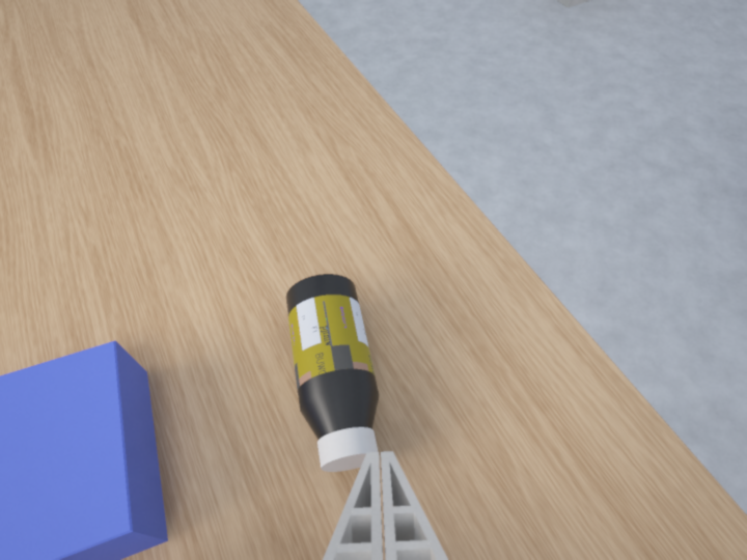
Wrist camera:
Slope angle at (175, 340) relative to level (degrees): 0°
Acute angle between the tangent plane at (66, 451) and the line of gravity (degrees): 90°
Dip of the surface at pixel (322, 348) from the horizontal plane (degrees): 12°
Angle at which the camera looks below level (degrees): 57°
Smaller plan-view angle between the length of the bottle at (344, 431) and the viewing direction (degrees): 12°
